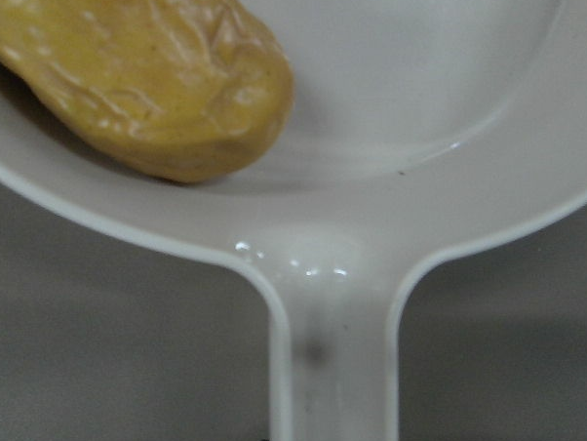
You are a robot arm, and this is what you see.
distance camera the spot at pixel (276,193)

It's about 143mm away.

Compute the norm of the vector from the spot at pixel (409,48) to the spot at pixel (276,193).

approx 72mm

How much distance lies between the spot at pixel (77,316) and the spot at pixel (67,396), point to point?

Around 33mm, point to point.

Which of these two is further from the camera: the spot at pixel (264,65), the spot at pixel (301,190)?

The spot at pixel (301,190) sits farther back.

